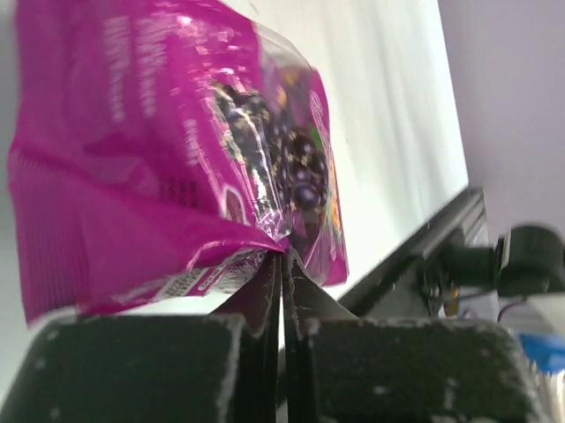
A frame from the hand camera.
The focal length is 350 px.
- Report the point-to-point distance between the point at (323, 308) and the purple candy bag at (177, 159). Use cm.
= 6.6
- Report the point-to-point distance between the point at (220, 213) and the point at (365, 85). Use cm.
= 30.5
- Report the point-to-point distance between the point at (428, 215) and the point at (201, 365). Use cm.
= 49.2
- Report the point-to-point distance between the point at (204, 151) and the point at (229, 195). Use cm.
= 1.7
